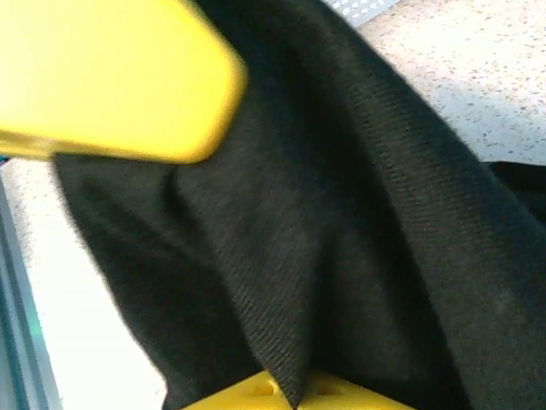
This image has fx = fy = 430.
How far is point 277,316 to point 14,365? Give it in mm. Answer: 380mm.
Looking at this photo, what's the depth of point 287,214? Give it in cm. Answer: 6.4cm.
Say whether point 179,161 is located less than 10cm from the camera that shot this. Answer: Yep.
